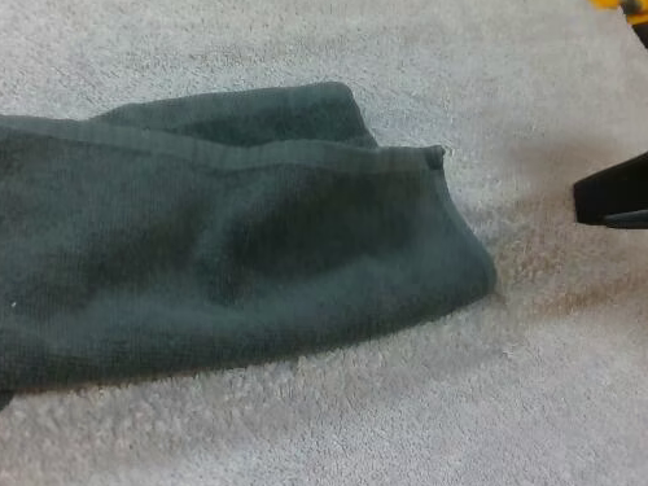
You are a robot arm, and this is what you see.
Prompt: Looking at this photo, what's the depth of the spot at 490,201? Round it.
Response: Roughly 44 cm.

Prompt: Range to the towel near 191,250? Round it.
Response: Roughly 34 cm.

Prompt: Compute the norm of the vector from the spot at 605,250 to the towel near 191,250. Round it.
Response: Roughly 25 cm.

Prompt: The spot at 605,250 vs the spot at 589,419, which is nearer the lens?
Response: The spot at 589,419.

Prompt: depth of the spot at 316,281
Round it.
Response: Roughly 36 cm.

